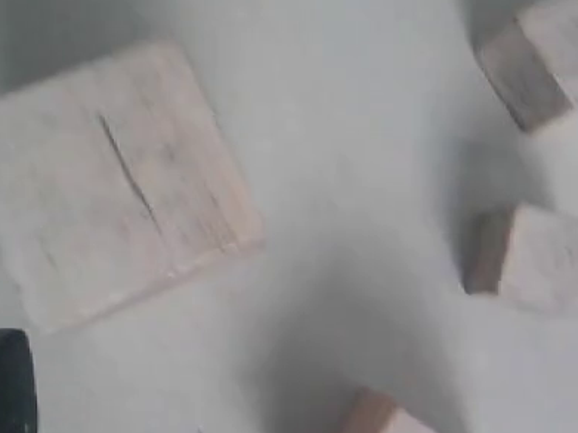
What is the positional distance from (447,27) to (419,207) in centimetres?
8.9

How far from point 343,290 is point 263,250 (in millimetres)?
40

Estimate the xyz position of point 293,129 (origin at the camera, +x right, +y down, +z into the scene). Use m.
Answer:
(0.002, -0.040, 0.331)

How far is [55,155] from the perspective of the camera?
244 mm

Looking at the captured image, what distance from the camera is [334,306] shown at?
1.060 feet

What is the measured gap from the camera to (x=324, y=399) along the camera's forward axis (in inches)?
12.56

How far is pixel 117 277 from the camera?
237 mm

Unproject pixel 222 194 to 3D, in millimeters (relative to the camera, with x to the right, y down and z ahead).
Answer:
(-22, -7, 244)

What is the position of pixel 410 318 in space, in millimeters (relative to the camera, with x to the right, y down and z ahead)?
(54, 45, 325)

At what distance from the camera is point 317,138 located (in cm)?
33.1

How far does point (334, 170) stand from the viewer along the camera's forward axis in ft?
1.08

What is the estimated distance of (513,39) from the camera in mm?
304

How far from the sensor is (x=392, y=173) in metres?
0.33

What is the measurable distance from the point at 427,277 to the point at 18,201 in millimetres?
177

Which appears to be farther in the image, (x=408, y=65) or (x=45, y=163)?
(x=408, y=65)

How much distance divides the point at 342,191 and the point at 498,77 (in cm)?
9.0

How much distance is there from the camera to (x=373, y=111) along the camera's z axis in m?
0.34

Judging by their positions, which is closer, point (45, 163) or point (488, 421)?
point (45, 163)

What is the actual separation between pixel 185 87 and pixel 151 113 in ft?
0.05

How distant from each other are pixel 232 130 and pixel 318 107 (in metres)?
0.04
